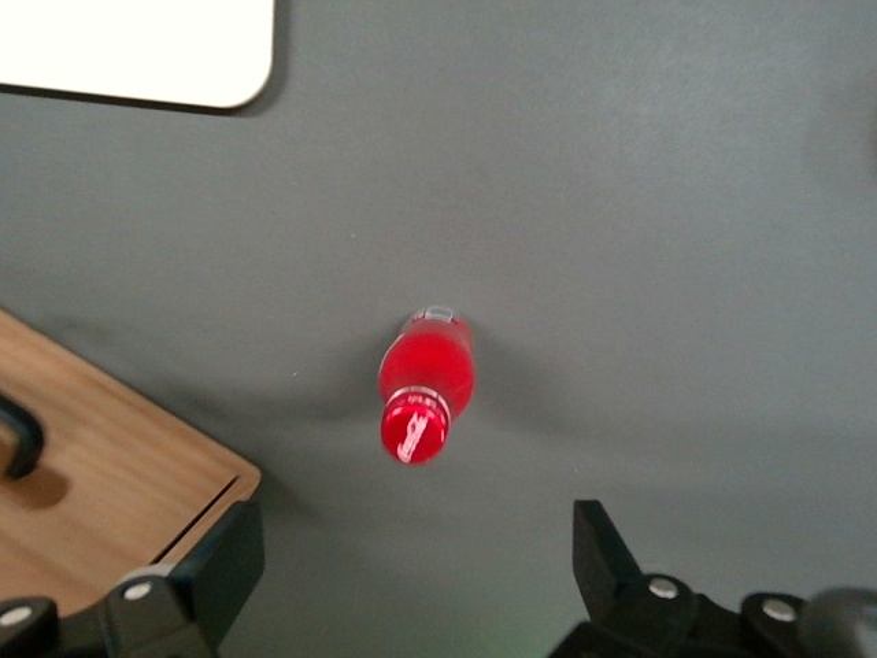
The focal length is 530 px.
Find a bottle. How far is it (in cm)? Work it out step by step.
Pixel: (428, 369)
Edges: (378, 385), (473, 385)
Size in pixels = 473 - 378 = 95 px
True size: about 4.9 cm
Distance = focal length * true size / size in pixels = 530 * 4.9 / 95 = 27.3 cm
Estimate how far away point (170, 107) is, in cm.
36.2
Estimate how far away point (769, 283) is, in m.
0.383
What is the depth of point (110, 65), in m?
0.354
